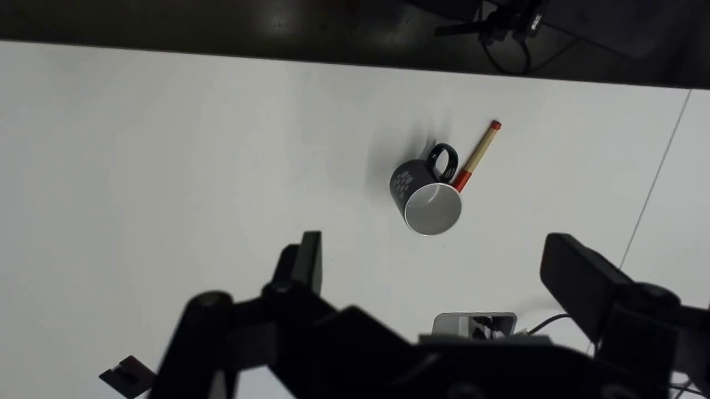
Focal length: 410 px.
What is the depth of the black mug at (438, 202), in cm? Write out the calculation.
True size: about 11.7 cm
Edge pixels: (416, 159), (451, 227)
Apparent size = sqrt((451 - 416)^2 + (227 - 159)^2) = 76 px
Depth = focal length * true size / apparent size = 410 * 11.7 / 76 = 63.1 cm
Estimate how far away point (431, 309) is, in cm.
74.4
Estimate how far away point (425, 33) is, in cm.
134.7
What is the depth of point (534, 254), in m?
0.724
